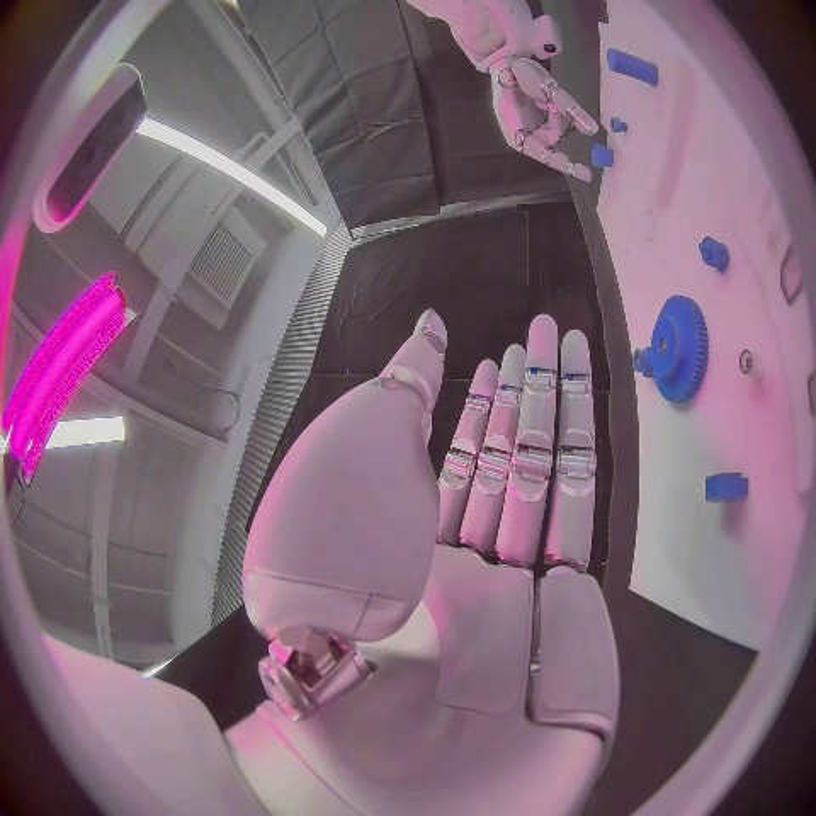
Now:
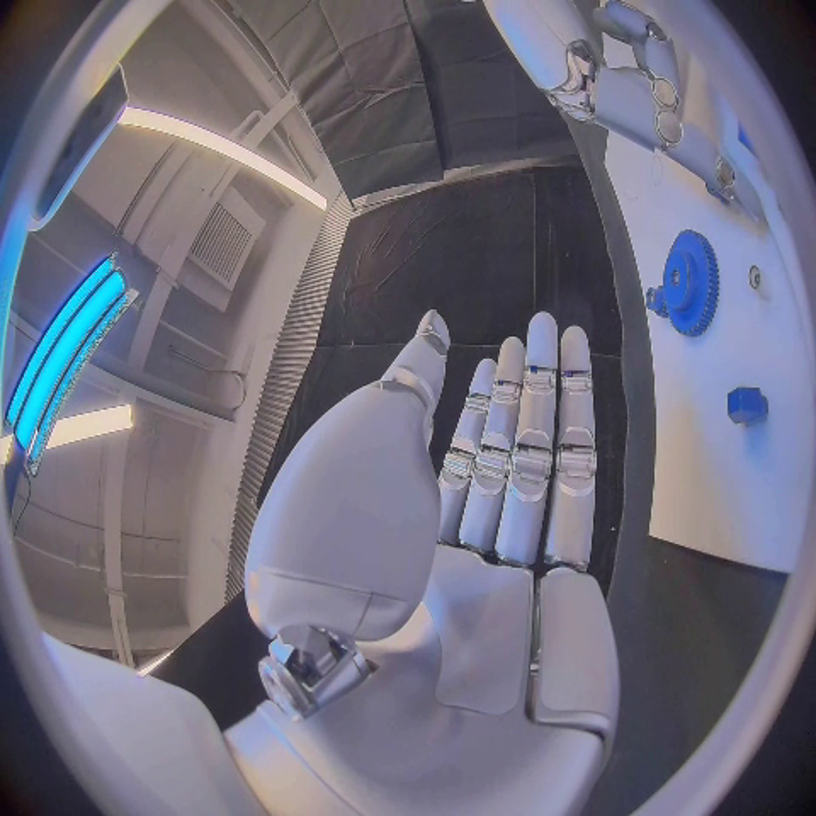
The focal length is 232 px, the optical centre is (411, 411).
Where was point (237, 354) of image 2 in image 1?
[232, 374]
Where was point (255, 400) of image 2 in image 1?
[248, 422]
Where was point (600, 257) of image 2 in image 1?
[591, 293]
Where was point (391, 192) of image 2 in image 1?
[389, 225]
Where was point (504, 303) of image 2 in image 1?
[496, 339]
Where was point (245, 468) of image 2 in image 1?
[235, 490]
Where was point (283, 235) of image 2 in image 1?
[282, 259]
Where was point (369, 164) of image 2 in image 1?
[369, 195]
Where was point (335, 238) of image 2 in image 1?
[334, 266]
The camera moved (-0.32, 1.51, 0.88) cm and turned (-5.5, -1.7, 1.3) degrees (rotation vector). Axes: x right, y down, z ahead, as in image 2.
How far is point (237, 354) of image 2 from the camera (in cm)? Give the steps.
In image 1: (232, 374)
Lens distortion: too large to triangulate
Estimated depth ≈ 155.5 cm
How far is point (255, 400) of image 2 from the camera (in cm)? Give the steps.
In image 1: (248, 422)
Lens distortion: too large to triangulate
Estimated depth ≈ 155.1 cm
